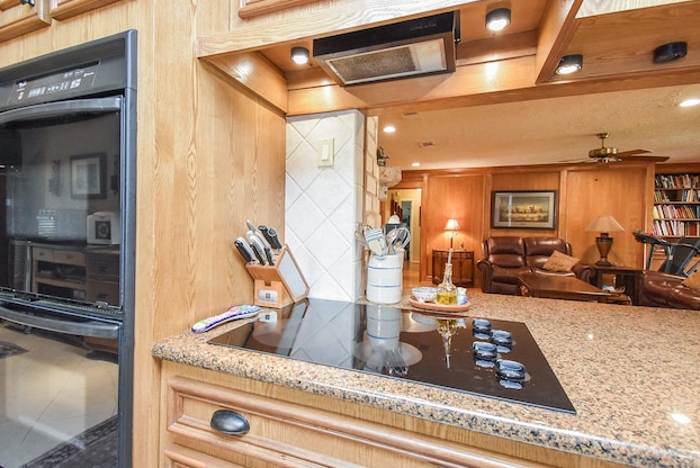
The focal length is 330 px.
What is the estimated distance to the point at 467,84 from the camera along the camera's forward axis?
106 cm

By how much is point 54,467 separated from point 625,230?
668 cm

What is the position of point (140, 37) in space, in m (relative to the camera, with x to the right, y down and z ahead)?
(-0.52, -0.49, 0.82)

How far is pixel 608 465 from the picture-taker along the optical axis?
0.48m

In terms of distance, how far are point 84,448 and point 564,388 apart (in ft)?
3.62

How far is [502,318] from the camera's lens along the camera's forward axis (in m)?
1.03

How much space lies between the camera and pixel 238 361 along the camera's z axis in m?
0.68

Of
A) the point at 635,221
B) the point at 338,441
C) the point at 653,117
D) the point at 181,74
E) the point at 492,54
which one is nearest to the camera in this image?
the point at 338,441

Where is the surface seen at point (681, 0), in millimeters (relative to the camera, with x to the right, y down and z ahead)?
(611, -430, 612)

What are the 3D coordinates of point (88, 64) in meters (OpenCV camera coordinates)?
(-0.72, -0.46, 0.90)

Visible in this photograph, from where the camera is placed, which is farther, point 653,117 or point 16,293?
point 653,117

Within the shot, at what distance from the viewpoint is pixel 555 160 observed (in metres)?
5.12

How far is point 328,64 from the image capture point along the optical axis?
0.97 meters

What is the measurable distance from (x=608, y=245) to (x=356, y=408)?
219 inches

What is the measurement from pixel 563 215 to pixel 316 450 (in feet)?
19.7

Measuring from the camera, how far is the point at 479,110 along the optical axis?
9.30 ft

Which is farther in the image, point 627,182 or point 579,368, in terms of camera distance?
point 627,182

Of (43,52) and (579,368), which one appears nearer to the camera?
(579,368)

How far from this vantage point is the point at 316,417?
2.05 ft

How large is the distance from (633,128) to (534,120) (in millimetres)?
1192

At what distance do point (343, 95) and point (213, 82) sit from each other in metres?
0.46

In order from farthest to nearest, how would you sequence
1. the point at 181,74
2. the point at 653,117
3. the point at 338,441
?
the point at 653,117
the point at 181,74
the point at 338,441

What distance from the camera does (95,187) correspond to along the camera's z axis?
861mm
